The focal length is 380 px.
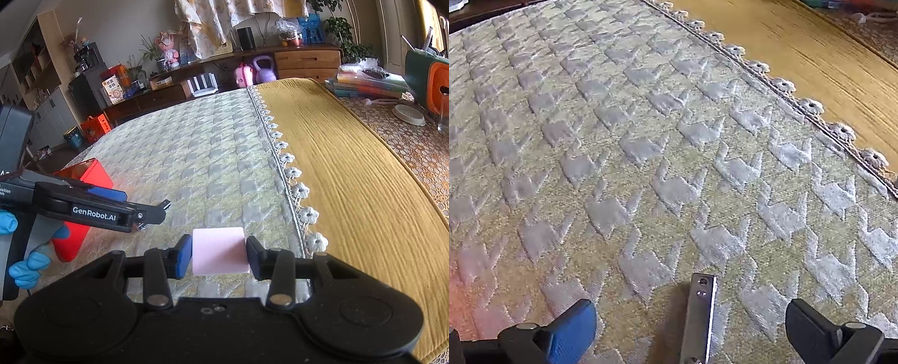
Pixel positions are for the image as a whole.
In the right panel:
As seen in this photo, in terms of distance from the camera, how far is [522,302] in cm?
18.3

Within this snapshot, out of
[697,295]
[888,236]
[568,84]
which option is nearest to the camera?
[697,295]

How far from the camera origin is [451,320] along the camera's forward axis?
0.173 meters

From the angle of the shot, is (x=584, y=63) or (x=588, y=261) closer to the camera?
(x=588, y=261)

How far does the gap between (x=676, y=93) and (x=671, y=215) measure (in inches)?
4.89

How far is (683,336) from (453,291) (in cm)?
13.3

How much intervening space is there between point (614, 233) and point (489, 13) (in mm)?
1727

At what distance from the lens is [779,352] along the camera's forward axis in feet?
0.542

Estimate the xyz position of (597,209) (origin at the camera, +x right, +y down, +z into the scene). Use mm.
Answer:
(-45, 16, 224)

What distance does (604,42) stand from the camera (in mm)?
365

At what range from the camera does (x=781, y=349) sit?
0.166 metres

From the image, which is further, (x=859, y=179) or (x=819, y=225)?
(x=859, y=179)

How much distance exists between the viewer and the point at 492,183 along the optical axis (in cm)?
23.9

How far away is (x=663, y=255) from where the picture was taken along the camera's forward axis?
0.203 m

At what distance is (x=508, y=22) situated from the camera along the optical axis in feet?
1.362

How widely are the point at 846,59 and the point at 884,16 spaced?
21.5cm

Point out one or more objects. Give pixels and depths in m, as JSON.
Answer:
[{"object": "mustard cloth", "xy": [874, 90], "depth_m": 0.324}, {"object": "patterned cloth", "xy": [573, 120], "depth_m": 0.281}]

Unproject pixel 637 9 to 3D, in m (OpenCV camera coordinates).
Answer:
(-0.045, -0.211, 0.426)
